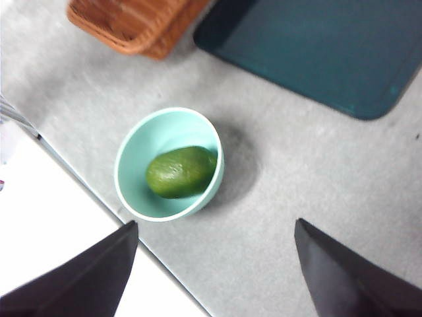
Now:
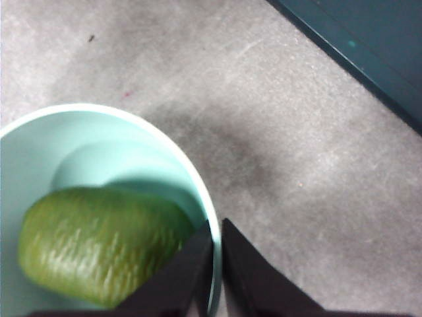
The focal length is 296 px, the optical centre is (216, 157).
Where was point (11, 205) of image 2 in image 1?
[139, 149]
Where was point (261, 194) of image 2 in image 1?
[242, 135]
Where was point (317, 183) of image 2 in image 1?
[264, 124]
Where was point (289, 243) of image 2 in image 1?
[257, 151]
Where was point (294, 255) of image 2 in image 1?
[260, 155]
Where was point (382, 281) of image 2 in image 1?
[298, 154]
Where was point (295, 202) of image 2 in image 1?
[256, 134]
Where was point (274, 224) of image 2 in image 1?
[249, 146]
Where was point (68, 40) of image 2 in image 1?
[149, 98]
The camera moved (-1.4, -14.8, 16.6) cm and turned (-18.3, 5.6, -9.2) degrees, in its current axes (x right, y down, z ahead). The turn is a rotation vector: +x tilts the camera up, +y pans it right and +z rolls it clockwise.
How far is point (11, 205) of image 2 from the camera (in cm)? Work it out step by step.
Same point in image 1: (139, 149)
Lens distortion: small
Without the rotation = (139, 149) rotated by (18.3, -5.6, 9.2) degrees = (111, 32)
Disparity in y = 32 - 205 = -173 px
Pixels from centre = 32 - 157 = -125 px
Depth = (focal length * move down - pixels from centre * move ahead) / disparity = (296 * (-14.8) - (-125) * 16.6) / (-173) = (-4380.8 - (-2075)) / (-173) = -2305.8 / (-173) = 13.3 cm
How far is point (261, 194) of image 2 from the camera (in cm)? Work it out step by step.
Same point in image 1: (242, 135)
Lens distortion: small
Without the rotation = (242, 135) rotated by (18.3, -5.6, 9.2) degrees = (225, 37)
Disparity in y = 37 - 194 = -157 px
Pixels from centre = 37 - 157 = -120 px
Depth = (focal length * move down - pixels from centre * move ahead) / disparity = (296 * (-14.8) - (-120) * 16.6) / (-157) = (-4380.8 - (-1992)) / (-157) = -2388.8 / (-157) = 15.2 cm
